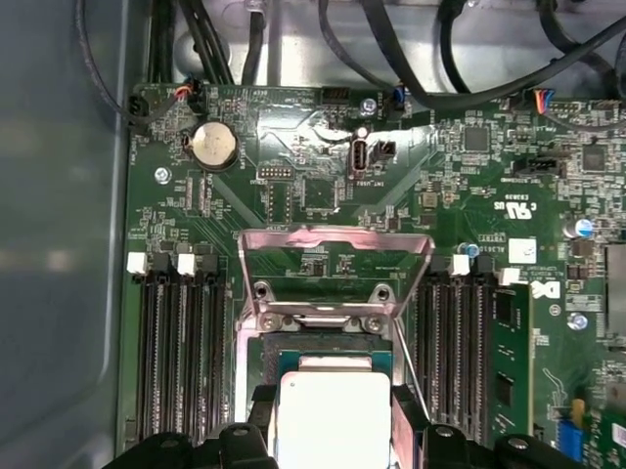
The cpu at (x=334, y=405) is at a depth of 0.146m.
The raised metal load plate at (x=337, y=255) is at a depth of 0.179m.
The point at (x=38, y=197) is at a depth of 0.120m.
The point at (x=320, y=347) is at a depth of 0.156m.
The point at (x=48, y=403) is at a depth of 0.128m.
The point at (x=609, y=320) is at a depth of 0.180m.
